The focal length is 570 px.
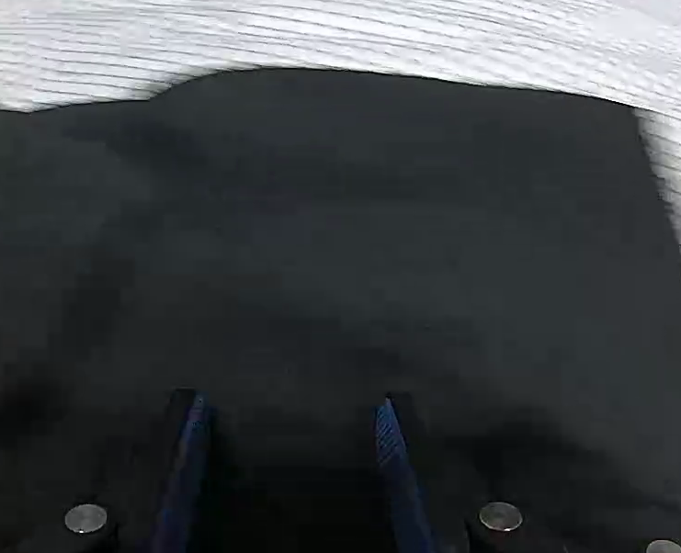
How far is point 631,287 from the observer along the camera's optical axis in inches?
6.68

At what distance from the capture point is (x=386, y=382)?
14.6 centimetres

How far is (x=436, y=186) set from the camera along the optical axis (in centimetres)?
18.5

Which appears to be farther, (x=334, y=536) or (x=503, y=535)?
(x=334, y=536)

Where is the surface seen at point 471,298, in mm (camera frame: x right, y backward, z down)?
(38, -161, 6)

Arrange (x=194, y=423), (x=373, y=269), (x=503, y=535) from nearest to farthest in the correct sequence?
1. (x=503, y=535)
2. (x=194, y=423)
3. (x=373, y=269)

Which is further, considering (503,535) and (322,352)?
(322,352)

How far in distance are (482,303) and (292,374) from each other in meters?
0.058

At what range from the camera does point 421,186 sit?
0.185m

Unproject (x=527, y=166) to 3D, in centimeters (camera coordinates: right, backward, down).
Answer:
(6.7, -19.2, -3.8)

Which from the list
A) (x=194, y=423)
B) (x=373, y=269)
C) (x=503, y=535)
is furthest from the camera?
(x=373, y=269)

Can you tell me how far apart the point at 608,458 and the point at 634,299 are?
55 mm

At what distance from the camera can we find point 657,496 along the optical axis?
134 mm

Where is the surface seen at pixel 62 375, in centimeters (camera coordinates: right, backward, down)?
(-7.3, -13.7, 2.7)

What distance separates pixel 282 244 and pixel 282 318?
0.98 inches

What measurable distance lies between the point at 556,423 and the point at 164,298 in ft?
0.372

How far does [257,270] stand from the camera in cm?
16.0

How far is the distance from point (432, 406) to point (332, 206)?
0.070m

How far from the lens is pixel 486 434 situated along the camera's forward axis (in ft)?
0.460

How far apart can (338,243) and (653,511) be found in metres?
0.122

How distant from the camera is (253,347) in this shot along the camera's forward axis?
14.8 centimetres

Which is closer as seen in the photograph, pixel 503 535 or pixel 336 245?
pixel 503 535

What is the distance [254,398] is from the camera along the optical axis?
140 mm
